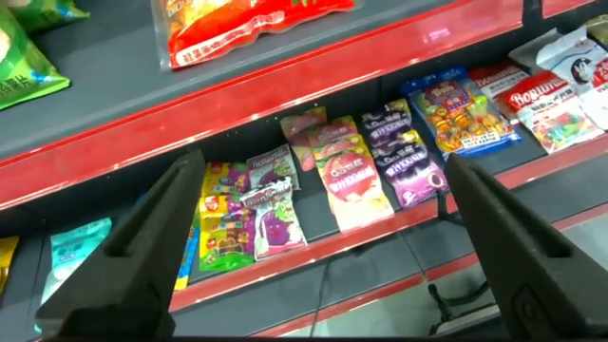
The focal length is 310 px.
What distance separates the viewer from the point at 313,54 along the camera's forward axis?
272 mm

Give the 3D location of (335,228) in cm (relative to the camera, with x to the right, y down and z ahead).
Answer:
(6.8, 9.9, 62.5)

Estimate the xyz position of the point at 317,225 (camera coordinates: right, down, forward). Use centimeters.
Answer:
(3.2, 9.5, 63.3)

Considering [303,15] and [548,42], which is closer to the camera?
[303,15]

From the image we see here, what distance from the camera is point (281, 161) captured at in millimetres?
711

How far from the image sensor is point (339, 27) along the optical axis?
281mm

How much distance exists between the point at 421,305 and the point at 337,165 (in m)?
0.617

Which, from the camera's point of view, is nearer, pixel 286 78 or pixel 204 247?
pixel 286 78

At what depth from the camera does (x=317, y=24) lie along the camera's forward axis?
28.9 cm

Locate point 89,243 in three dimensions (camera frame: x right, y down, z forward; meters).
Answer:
(-0.450, 0.138, 0.669)

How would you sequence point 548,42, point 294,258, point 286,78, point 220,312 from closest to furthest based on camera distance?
point 286,78 < point 294,258 < point 548,42 < point 220,312

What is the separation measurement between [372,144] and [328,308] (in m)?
0.513

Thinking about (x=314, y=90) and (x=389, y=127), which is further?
(x=389, y=127)

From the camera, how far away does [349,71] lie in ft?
0.939

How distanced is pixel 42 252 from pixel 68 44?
1.971 ft

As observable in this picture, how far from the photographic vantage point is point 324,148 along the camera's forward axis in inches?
27.08

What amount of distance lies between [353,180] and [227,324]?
59.2cm

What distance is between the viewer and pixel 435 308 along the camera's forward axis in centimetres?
97.5

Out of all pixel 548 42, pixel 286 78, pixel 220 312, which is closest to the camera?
pixel 286 78

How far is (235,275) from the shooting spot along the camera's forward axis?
2.047 ft

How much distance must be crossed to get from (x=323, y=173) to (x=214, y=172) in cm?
25.6

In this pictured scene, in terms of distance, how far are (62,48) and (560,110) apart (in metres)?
0.859

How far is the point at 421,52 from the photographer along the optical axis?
288 mm
